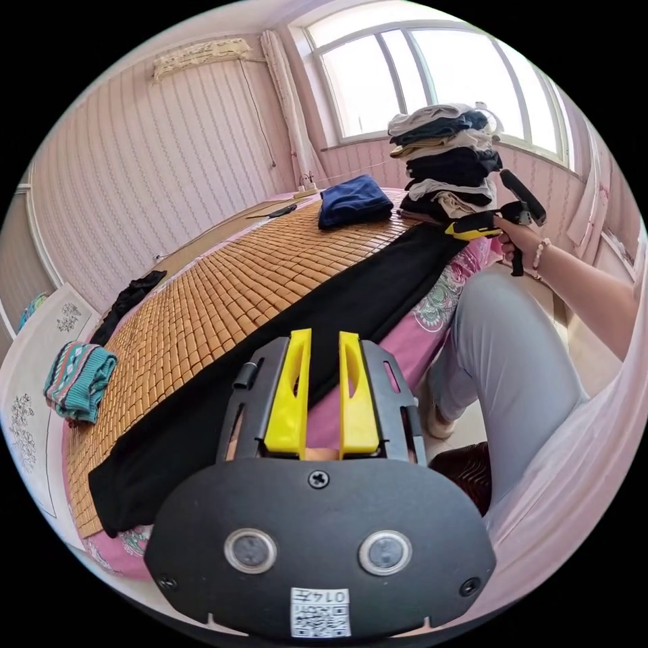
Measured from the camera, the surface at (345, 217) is 25.4 inches away.
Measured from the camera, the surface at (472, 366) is 13.7 inches away.
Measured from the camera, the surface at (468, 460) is 13.6 inches away.
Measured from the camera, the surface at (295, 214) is 39.5 inches away.
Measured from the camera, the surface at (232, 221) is 61.0 inches away.
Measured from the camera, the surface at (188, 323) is 19.2 inches away.
